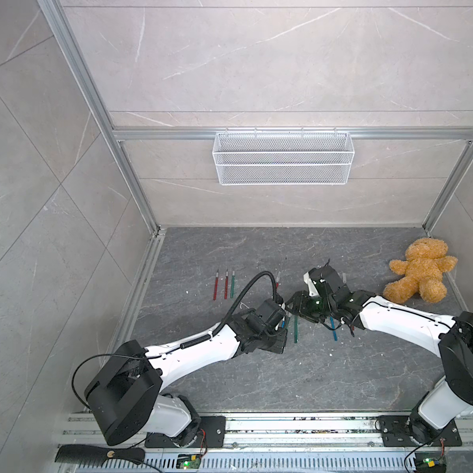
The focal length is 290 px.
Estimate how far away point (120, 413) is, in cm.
41.6
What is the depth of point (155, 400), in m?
0.44
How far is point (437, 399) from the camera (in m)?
0.58
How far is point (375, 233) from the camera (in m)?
1.22
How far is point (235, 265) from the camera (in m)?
1.11
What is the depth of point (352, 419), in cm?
78.2
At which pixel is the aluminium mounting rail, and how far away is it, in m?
(252, 442), 0.743 m
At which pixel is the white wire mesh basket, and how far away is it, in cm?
(239, 162), 89.6 cm
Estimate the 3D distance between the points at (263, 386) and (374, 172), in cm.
82.6
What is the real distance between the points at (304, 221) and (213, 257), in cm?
41.8
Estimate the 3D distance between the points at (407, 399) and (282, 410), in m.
0.35
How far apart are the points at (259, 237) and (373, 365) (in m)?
0.64
